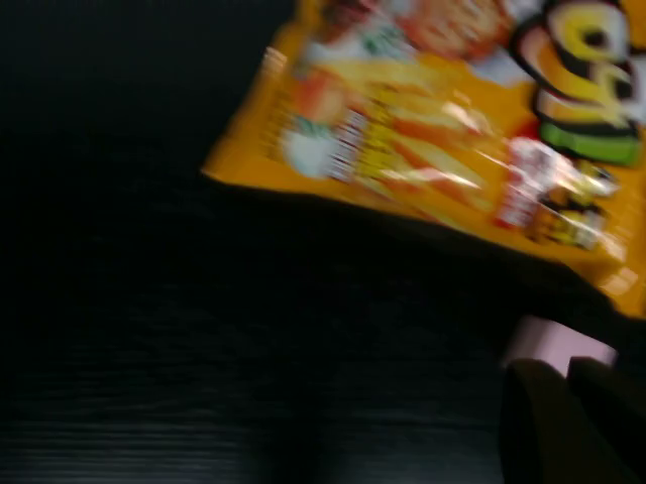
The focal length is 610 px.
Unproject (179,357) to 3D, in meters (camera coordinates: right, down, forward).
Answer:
(-0.080, 0.061, 0.348)

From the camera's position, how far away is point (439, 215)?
1.022 feet

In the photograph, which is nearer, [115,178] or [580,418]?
[580,418]

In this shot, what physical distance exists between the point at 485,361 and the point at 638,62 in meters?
0.178

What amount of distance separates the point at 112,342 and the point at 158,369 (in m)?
0.030

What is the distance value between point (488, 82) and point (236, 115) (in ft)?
0.474

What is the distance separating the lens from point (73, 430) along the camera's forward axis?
1.134 ft

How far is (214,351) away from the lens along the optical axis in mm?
349

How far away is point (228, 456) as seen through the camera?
351mm

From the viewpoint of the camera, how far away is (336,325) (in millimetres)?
354

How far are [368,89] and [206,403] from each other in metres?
0.196

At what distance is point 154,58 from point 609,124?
24.8 cm

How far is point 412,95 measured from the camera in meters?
0.298

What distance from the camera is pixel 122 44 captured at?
14.08 inches

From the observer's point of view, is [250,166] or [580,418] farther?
[250,166]

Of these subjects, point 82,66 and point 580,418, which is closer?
point 580,418

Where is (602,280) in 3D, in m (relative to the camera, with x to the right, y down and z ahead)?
(0.141, 0.015, 0.306)

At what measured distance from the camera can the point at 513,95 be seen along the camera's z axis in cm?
29.3

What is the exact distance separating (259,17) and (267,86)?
50 millimetres

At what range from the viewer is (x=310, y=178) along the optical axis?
0.319 meters

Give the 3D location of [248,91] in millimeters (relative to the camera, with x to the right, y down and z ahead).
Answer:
(-41, -94, 360)
